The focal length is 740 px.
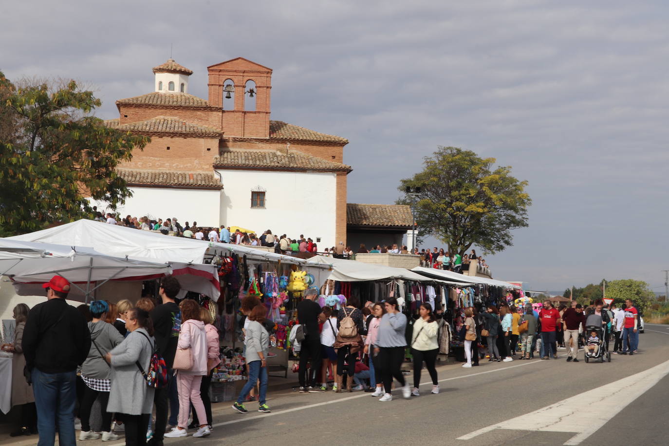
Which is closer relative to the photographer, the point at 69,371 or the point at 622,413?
the point at 69,371

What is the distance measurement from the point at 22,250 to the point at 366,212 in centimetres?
4182

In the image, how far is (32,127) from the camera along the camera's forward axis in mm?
25969

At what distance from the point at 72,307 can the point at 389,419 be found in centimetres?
500

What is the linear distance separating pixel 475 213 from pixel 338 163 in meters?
19.2

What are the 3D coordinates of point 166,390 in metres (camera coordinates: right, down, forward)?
(-1.99, 1.97, 8.76)

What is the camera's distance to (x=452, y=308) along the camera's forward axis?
24969 mm

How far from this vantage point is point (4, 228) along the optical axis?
2370 centimetres

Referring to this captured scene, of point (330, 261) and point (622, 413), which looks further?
point (330, 261)

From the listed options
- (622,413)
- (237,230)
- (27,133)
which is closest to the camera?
(622,413)

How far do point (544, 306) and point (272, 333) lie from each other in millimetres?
11549

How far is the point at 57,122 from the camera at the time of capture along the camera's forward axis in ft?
85.2

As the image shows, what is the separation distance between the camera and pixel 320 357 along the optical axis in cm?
1476

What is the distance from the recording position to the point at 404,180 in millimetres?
70438

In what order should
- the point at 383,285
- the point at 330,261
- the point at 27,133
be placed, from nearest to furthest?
the point at 330,261 → the point at 383,285 → the point at 27,133

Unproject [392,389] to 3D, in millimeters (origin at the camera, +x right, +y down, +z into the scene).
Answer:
(1194, 3441, 15352)

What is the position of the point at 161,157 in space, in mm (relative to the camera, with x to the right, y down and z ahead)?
(-11266, -4231, 48281)

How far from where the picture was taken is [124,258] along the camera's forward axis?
1124 centimetres

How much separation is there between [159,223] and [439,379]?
2305 cm

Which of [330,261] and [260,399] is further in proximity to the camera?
[330,261]

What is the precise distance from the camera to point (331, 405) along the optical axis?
1244 centimetres

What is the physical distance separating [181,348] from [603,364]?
50.6ft

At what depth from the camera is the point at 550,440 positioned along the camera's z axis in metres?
8.77
